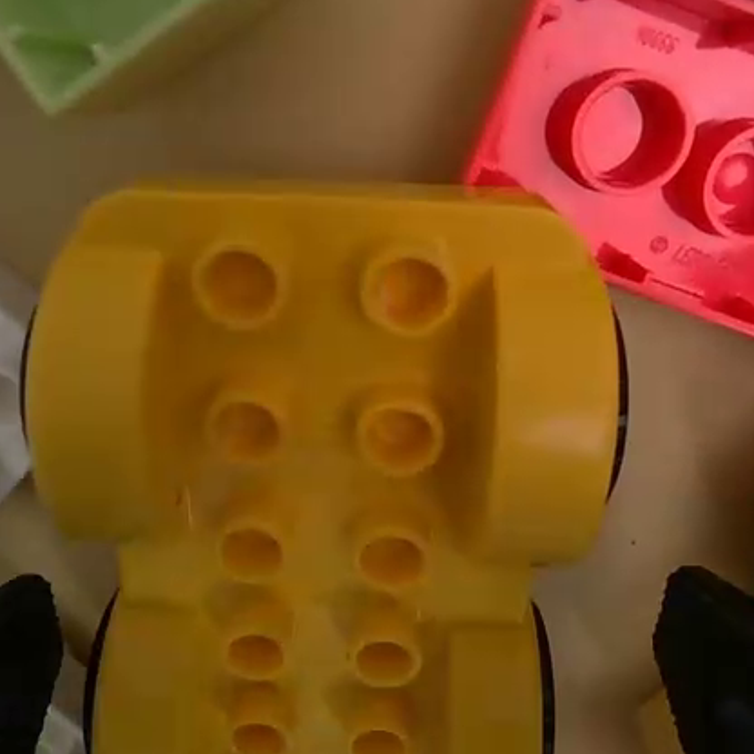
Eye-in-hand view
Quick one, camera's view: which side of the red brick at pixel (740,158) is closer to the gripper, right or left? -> Left.
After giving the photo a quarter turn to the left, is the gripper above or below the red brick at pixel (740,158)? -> Below.
